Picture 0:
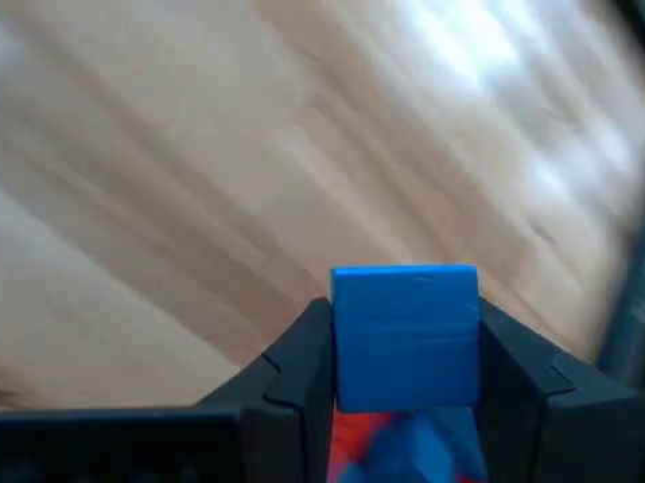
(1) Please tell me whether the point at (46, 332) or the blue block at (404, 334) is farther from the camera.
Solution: The point at (46, 332).
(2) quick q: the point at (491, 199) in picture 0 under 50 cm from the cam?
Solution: Yep.
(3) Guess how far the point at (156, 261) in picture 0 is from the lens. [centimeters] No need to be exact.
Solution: 18 cm.
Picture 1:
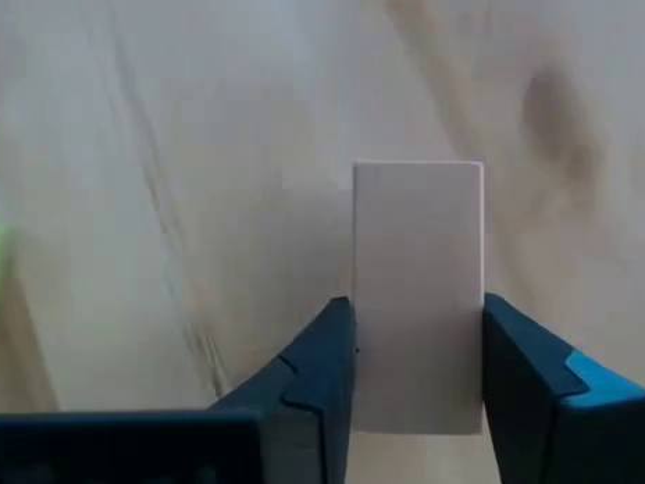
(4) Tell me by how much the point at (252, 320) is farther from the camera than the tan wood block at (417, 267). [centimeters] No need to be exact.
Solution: 3 cm.
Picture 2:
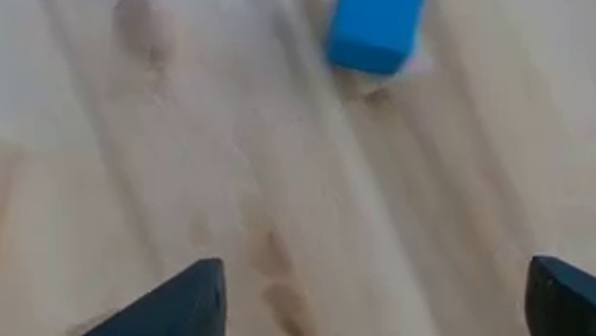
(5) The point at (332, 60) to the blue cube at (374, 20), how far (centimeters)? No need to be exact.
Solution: 3 cm.
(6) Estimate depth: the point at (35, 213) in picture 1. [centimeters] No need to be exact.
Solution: 13 cm.
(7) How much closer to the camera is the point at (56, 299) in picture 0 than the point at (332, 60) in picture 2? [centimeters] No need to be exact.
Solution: 10 cm.
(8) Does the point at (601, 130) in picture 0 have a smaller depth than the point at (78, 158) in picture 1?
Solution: Nope.
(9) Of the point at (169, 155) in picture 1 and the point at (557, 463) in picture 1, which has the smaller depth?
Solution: The point at (557, 463) in picture 1.
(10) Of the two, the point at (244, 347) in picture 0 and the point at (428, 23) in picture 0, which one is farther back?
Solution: The point at (428, 23) in picture 0.
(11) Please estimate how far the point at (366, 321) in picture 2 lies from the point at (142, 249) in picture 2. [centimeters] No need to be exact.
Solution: 9 cm.
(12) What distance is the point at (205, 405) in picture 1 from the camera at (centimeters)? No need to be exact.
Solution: 13 cm.
